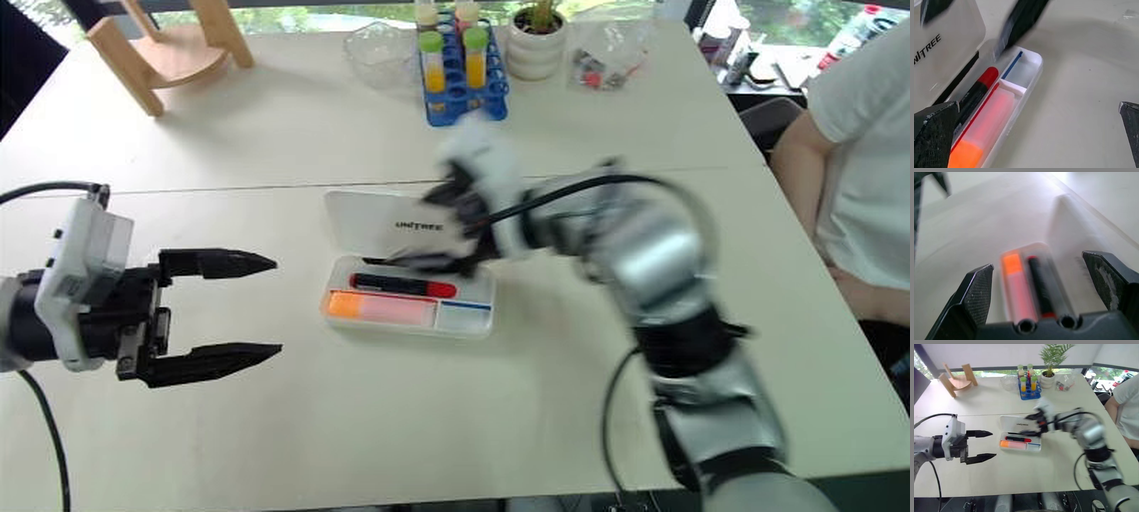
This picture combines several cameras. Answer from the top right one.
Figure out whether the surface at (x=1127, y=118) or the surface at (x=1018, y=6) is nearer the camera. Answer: The surface at (x=1127, y=118).
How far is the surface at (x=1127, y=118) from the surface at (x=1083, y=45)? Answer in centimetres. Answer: 26.9 centimeters.
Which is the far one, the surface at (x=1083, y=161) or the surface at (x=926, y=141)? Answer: The surface at (x=1083, y=161).
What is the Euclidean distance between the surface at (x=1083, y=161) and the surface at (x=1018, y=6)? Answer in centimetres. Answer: 16.5 centimeters.
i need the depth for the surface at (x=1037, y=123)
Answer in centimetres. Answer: 26.3 centimeters.
